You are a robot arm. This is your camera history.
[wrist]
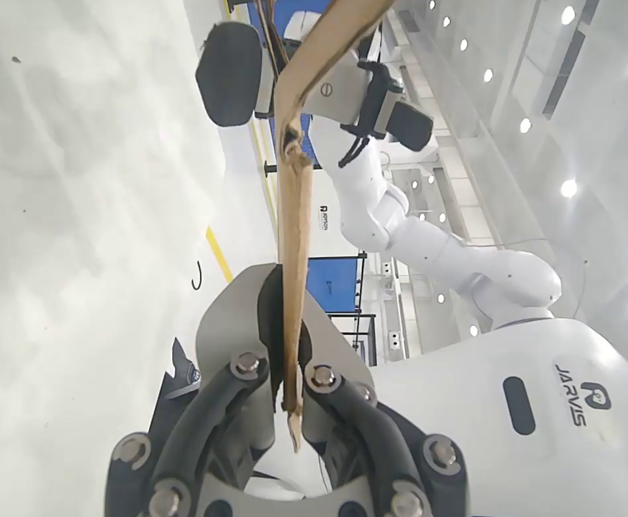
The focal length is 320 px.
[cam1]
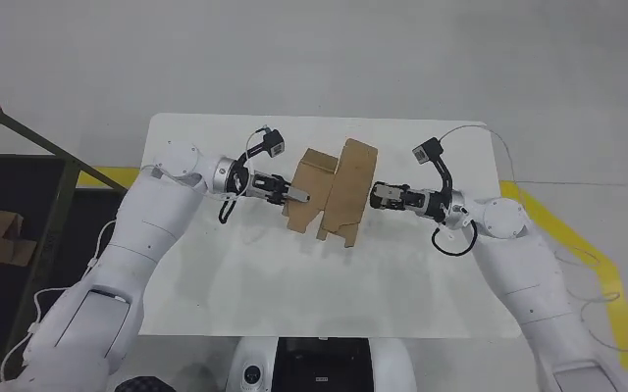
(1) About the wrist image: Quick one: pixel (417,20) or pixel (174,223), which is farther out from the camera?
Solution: Pixel (417,20).
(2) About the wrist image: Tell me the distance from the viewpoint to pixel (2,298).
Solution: About 0.6 feet.
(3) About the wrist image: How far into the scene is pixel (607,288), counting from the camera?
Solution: About 12.8 feet.
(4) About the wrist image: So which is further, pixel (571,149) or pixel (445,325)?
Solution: Pixel (445,325).
